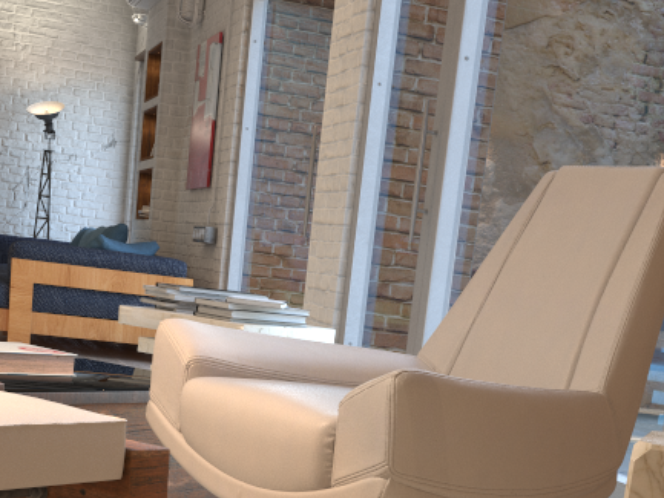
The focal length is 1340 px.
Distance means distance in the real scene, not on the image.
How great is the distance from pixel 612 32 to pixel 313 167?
2751 millimetres

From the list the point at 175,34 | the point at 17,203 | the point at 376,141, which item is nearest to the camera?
the point at 376,141

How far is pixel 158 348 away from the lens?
3076 millimetres

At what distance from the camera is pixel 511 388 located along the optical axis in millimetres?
2446

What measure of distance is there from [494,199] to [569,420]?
230cm

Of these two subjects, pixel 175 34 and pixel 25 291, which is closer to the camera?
pixel 25 291

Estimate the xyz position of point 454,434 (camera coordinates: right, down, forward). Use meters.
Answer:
(0.21, 0.32, 2.33)

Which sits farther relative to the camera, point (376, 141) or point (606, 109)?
point (376, 141)

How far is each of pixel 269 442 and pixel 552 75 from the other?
227cm

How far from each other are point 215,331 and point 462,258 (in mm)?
2048

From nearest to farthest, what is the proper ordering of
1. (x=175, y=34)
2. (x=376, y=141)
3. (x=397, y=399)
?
(x=397, y=399)
(x=376, y=141)
(x=175, y=34)

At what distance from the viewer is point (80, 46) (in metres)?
12.9

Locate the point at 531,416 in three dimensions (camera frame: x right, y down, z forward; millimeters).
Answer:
(366, 298, 2457)

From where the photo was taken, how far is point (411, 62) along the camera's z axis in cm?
584

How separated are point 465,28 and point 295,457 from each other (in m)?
2.95

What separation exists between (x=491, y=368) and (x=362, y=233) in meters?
3.02

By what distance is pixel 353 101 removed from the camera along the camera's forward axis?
6230 millimetres

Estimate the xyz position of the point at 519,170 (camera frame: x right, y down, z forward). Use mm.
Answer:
(624, -251, 4640)

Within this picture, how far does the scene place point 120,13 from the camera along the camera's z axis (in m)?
13.0

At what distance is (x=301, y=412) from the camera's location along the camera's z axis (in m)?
2.52

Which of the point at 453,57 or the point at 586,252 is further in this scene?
the point at 453,57

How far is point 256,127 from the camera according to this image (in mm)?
8460

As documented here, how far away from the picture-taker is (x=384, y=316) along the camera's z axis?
5790mm
